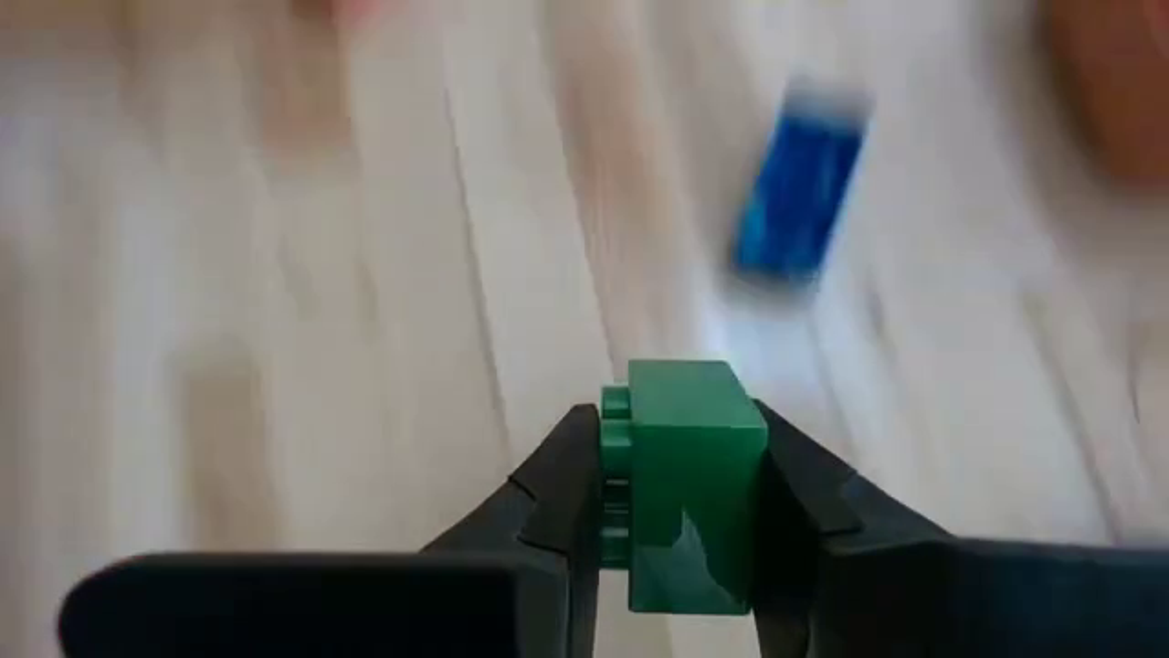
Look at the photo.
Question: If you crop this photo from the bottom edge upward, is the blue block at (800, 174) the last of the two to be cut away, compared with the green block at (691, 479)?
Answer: yes

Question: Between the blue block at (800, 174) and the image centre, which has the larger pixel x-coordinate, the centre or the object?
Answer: the object

